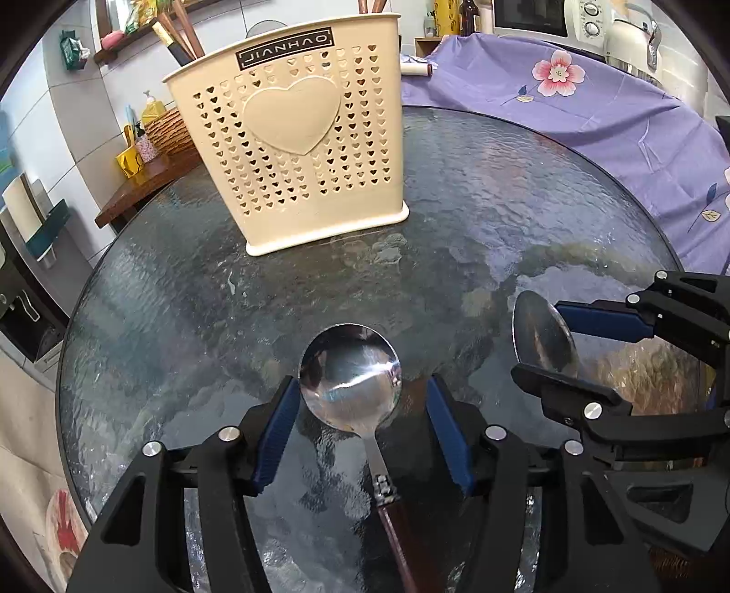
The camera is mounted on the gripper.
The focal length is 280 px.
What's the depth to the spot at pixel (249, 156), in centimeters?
14.7 cm

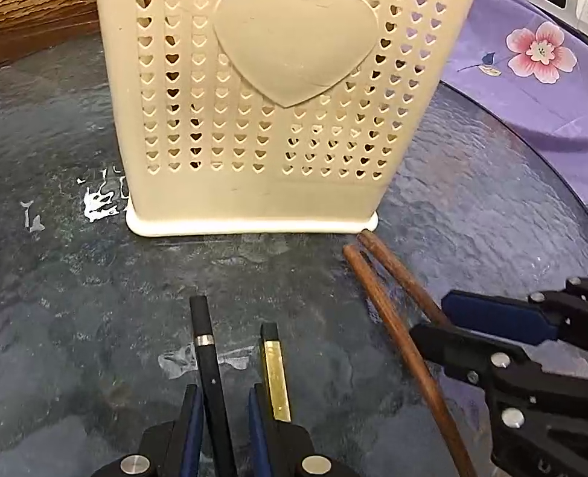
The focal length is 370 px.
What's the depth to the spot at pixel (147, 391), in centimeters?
12.0 cm

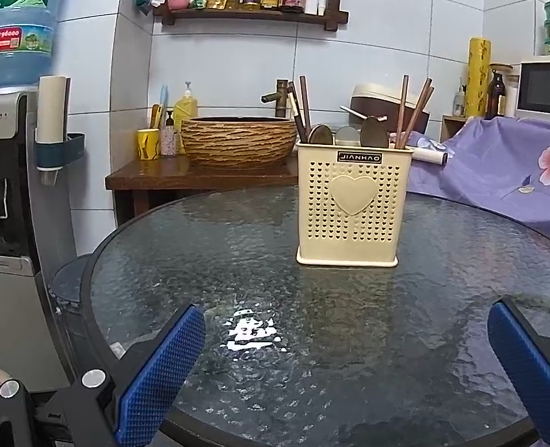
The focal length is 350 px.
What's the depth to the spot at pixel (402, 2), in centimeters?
124.7 cm

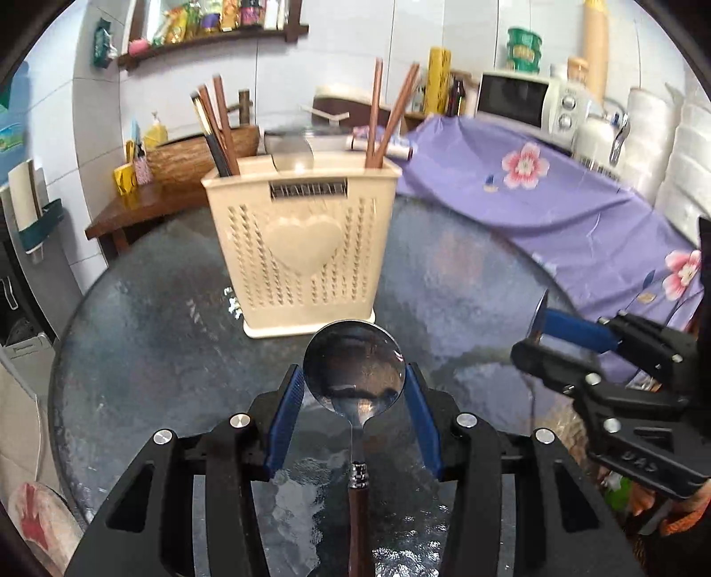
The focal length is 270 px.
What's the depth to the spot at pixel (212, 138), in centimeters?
16.9 cm

